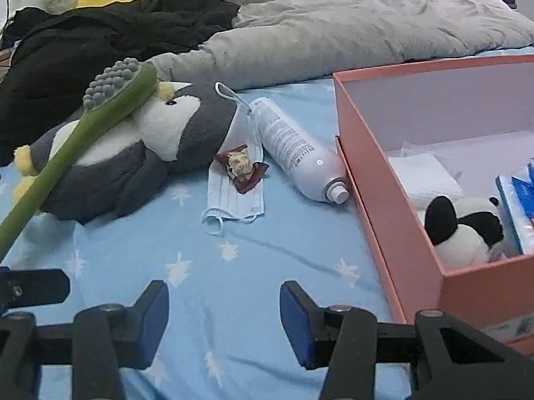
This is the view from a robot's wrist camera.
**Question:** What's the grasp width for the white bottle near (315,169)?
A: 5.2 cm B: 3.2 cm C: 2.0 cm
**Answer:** A

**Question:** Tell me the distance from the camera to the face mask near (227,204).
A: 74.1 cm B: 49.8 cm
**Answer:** B

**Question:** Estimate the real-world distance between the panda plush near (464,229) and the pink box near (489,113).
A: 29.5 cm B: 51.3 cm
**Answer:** A

